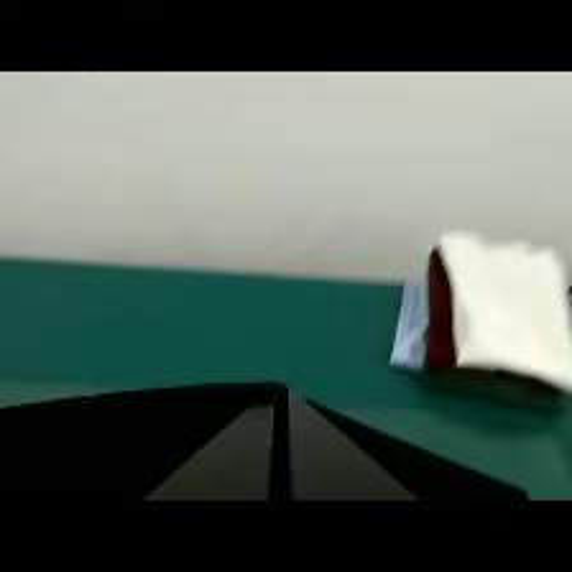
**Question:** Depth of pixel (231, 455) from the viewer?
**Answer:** 0.122m.

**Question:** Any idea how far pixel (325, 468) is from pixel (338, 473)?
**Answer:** 0.004m.

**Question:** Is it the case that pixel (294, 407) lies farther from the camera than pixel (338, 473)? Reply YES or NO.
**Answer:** YES.

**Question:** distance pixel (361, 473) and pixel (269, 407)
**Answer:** 0.043m.

